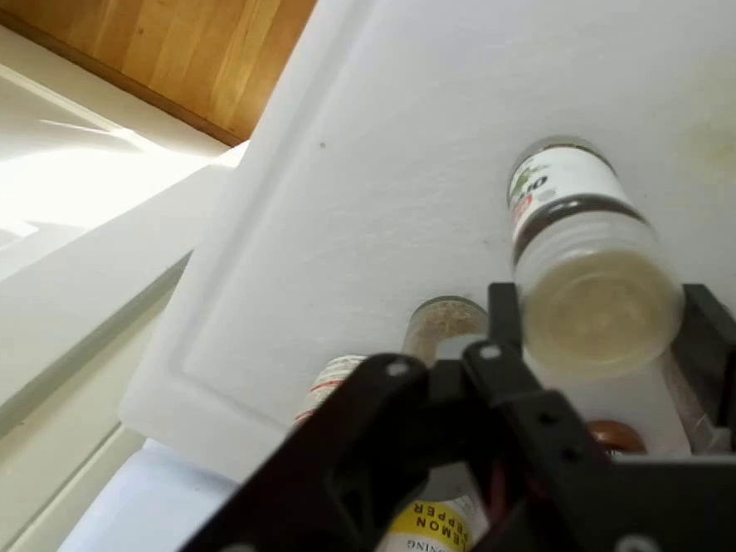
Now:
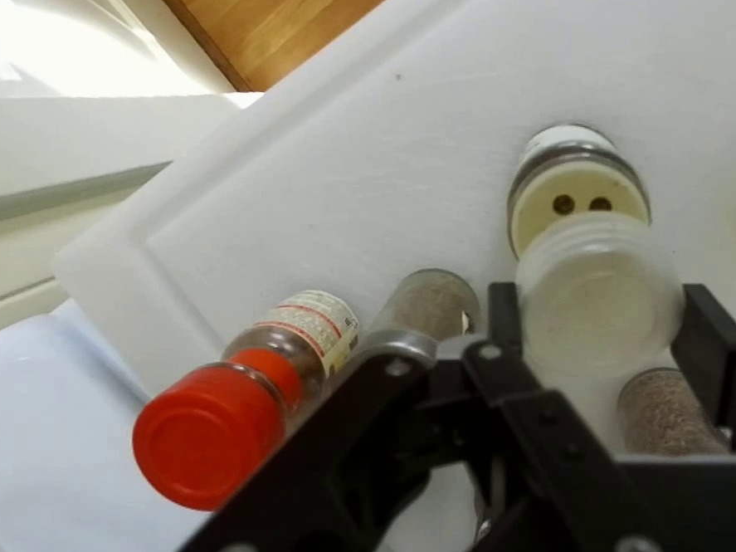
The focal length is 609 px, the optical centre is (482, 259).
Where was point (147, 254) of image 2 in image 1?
[190, 380]
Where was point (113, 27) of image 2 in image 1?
[92, 139]
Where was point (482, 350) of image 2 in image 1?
on the gripper
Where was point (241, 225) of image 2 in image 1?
[254, 326]
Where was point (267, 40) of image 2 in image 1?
[231, 85]
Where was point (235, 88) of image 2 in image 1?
[224, 143]
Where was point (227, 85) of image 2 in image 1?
[216, 143]
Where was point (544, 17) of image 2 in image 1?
[430, 34]
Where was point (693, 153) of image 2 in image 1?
[627, 99]
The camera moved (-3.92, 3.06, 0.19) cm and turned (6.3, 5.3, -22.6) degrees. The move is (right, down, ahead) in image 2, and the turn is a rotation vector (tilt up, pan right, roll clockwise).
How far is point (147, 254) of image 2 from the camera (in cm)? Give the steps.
Same point in image 1: (190, 380)
Lens distortion: small
Corrected for the turn = (190, 380) rotated by (-6.3, -5.3, 22.6) degrees = (72, 315)
Parallax in x = 72 − 147 = -75 px
Pixels from centre = 72 − 482 = -410 px
Depth = (focal length × move right − pixels from centre × move ahead) ÷ parallax = (609 × (-3.92) − (-410) × 0.19) ÷ (-75) = (-2387.28 − (-77.9)) ÷ (-75) = -2309.38 ÷ (-75) = 30.8 cm
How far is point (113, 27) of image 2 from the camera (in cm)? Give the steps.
Same point in image 1: (92, 139)
Lens distortion: small
Corrected for the turn = (92, 139) rotated by (-6.3, -5.3, 22.6) degrees = (90, 45)
Parallax in x = 90 − 113 = -23 px
Pixels from centre = 90 − 482 = -392 px
Depth = (focal length × move right − pixels from centre × move ahead) ÷ parallax = (609 × (-3.92) − (-392) × 0.19) ÷ (-23) = (-2387.28 − (-74.48)) ÷ (-23) = -2312.8 ÷ (-23) = 100.6 cm
